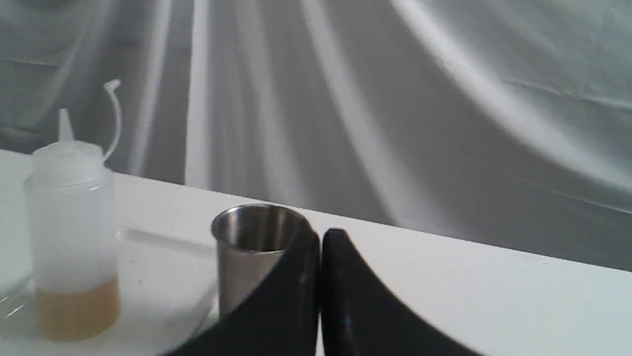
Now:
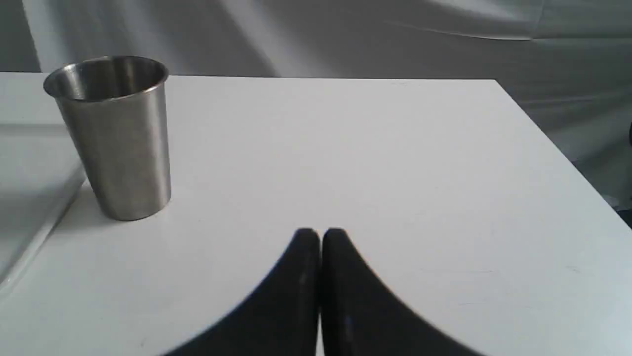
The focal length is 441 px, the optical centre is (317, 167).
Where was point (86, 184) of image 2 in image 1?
[214, 312]
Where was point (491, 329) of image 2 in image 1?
out of view
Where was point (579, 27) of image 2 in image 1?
out of view
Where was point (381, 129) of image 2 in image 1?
[503, 309]
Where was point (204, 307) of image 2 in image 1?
out of view
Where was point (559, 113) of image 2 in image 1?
out of view
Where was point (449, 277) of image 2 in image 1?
out of view
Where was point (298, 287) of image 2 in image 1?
on the gripper
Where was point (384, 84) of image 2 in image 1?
[509, 254]
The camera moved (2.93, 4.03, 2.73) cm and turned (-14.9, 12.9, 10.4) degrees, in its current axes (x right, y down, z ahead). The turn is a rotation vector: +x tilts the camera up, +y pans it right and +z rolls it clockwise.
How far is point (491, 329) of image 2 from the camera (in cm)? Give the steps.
Same point in image 1: out of view, so can't triangulate
Depth: about 32.2 cm
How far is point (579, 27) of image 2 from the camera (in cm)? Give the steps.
Same point in image 1: out of view, so can't triangulate
Depth: about 103.3 cm
